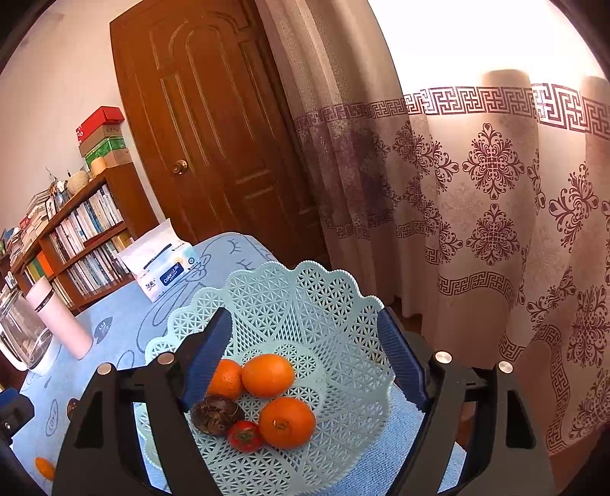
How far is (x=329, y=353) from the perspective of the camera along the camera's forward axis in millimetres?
185

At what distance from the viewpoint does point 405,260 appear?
30.35 inches

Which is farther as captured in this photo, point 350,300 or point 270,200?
point 270,200

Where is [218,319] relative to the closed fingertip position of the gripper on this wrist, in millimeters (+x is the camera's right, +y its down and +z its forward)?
(-39, -5, -32)

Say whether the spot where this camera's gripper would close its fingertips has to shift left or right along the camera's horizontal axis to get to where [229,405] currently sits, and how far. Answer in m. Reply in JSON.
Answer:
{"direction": "left", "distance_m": 0.055}

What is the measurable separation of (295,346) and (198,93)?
1.145m

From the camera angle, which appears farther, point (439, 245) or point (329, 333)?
point (439, 245)

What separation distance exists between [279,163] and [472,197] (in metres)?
0.896

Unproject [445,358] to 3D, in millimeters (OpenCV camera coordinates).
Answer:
(52, 39, 66)

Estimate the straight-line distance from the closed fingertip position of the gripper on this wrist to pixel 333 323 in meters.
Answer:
0.073

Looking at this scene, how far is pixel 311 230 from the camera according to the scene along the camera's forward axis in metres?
1.231

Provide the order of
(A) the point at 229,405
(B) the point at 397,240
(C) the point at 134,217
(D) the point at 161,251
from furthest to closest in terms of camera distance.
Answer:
(C) the point at 134,217, (B) the point at 397,240, (D) the point at 161,251, (A) the point at 229,405

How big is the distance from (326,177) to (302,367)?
66.3 centimetres

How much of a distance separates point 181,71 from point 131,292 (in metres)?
1.034

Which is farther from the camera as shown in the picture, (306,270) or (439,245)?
(439,245)

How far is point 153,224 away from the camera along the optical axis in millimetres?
1017

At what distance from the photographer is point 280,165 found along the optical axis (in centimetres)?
107.0

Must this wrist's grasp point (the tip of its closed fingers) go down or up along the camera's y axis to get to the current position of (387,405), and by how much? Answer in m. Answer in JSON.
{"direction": "down", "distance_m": 0.042}

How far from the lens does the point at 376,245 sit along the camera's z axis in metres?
0.798

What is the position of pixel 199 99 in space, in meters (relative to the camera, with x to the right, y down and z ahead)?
(-0.482, -0.705, 0.855)

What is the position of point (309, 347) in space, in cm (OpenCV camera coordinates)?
(0.6, 8.8, 20.0)

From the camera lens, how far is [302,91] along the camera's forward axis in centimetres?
61.4

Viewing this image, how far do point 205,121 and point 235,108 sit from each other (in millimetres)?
152

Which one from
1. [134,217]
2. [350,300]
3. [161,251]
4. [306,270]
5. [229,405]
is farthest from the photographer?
[134,217]

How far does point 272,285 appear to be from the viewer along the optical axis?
9.12 inches

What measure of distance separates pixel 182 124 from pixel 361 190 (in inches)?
34.73

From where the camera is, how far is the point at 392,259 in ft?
2.763
